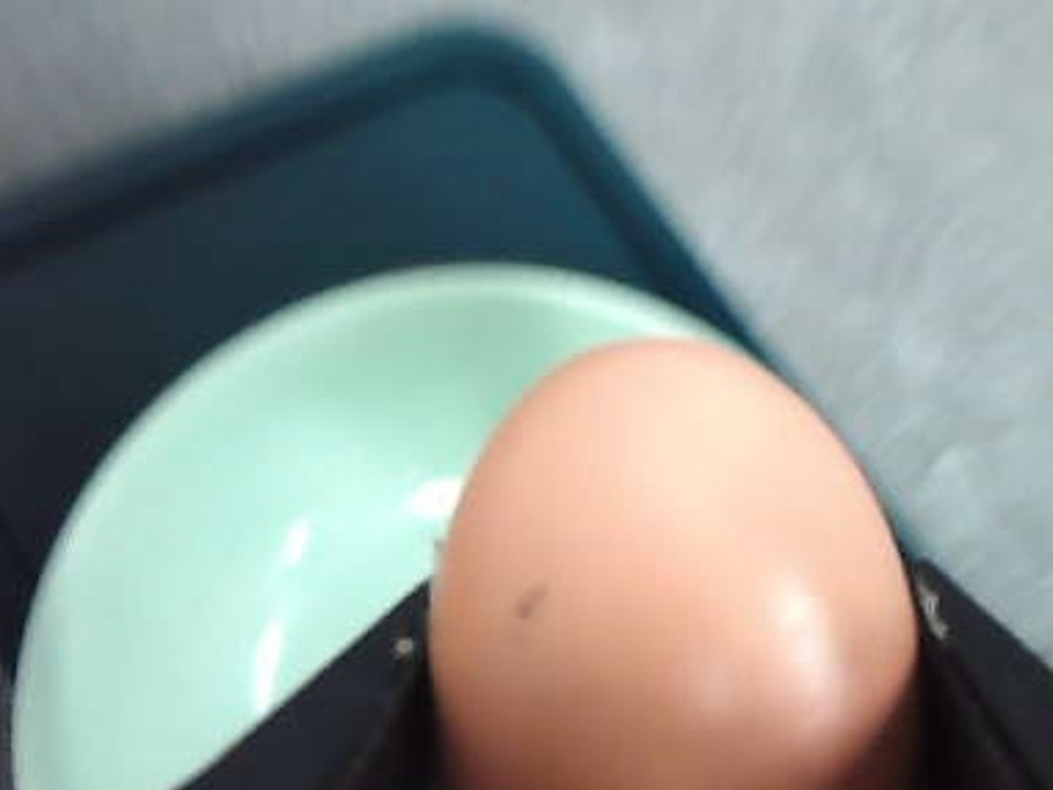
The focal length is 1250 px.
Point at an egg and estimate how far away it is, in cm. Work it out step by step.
Location: (675, 639)
Edge pixels: (432, 656), (916, 656)
Size in the image = 916 − 432 = 484 px
Physical size ≈ 4.2 cm
Depth = focal length × physical size ÷ size in the image = 1250 × 4.2 ÷ 484 = 10.8 cm
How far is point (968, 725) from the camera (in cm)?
10.2
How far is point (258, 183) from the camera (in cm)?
28.6
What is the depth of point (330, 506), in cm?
23.8
